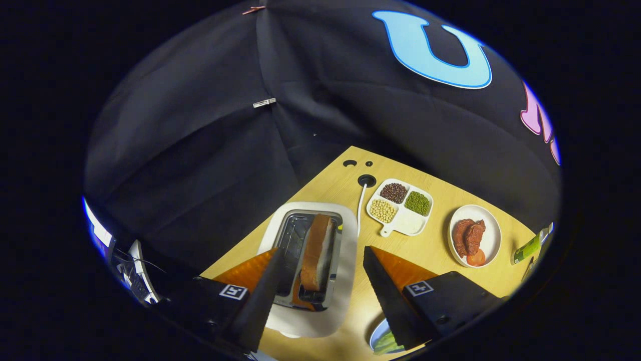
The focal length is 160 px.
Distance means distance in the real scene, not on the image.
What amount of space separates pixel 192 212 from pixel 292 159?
0.587 metres

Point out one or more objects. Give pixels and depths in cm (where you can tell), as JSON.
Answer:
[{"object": "leafy greens", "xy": [386, 344]}, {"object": "toaster", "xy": [310, 265], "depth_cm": 12.1}, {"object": "cord", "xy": [362, 197]}]

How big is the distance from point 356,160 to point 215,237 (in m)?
0.790

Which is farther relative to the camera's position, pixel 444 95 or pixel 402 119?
pixel 402 119

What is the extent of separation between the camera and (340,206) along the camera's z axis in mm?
224

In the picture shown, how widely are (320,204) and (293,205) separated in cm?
3.9

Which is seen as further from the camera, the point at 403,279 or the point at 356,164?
the point at 356,164

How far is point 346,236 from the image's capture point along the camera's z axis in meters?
0.187

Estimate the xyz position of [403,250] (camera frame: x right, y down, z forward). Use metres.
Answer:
(0.172, 0.161, 0.307)

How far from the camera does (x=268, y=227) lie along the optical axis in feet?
0.688

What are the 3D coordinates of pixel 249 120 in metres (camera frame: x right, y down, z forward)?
(-0.316, -0.319, 0.583)

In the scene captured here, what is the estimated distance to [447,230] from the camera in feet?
0.993

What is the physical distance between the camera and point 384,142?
0.549m

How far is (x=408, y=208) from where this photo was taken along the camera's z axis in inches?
14.64

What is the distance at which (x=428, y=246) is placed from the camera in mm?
300

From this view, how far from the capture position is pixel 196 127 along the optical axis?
0.427 meters

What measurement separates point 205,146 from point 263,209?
48.5cm

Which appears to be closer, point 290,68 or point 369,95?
point 369,95
